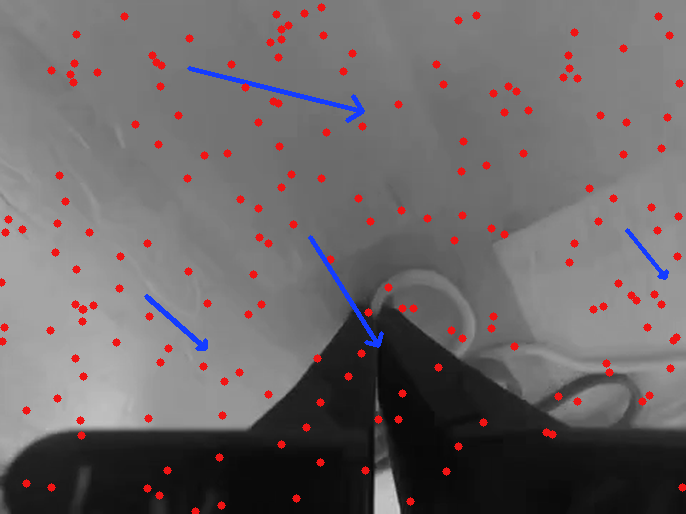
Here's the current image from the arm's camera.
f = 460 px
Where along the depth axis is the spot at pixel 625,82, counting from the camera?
Roughly 8.0 centimeters.
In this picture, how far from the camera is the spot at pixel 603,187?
Looks like 9.3 centimeters.
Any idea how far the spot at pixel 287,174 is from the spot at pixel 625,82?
Roughly 5.9 centimeters.
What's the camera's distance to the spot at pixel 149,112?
Estimated at 7.1 centimeters.
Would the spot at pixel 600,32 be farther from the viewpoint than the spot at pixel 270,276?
no
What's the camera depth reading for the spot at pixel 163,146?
It's about 7.5 centimeters away.
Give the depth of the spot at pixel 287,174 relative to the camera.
Estimated at 8.1 centimeters.
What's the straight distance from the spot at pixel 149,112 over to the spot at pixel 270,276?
Estimated: 3.9 centimeters.
